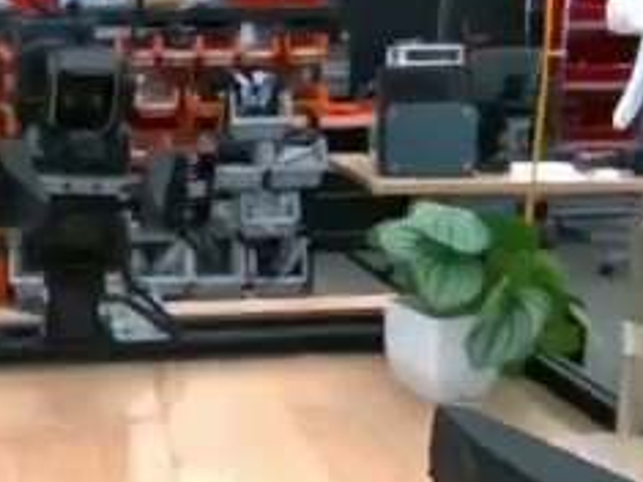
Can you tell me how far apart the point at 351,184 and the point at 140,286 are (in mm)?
1970

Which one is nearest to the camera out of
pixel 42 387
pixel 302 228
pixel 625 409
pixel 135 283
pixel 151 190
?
pixel 625 409

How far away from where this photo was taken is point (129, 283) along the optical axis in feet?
2.555

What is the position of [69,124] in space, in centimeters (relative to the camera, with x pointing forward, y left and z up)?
(58.2, 16.9, 7.9)

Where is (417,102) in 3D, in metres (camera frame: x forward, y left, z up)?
(2.486, -0.235, 0.362)

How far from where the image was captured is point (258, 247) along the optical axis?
2478mm

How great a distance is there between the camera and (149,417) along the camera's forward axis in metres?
0.639

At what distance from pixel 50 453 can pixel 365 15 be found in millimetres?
4873

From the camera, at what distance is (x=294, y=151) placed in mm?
2417

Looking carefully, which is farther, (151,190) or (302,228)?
(302,228)

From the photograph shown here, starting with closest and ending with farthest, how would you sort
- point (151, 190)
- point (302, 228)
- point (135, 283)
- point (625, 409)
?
point (625, 409) → point (151, 190) → point (135, 283) → point (302, 228)

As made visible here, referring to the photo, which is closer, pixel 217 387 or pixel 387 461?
pixel 387 461

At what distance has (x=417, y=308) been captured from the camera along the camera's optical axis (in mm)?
685

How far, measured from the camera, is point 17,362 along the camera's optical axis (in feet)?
2.388

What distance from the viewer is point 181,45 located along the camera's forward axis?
2.323 metres

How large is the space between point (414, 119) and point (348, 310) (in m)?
1.678

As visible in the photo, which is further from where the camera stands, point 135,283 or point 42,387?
point 135,283

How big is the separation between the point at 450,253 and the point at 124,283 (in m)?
0.289

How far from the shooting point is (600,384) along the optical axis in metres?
0.695

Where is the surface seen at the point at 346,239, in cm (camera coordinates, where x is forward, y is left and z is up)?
(441.7, -9.5, 0.3)

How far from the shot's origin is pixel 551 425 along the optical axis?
0.666m

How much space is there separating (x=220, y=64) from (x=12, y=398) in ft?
5.815

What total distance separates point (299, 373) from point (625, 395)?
15.11 inches
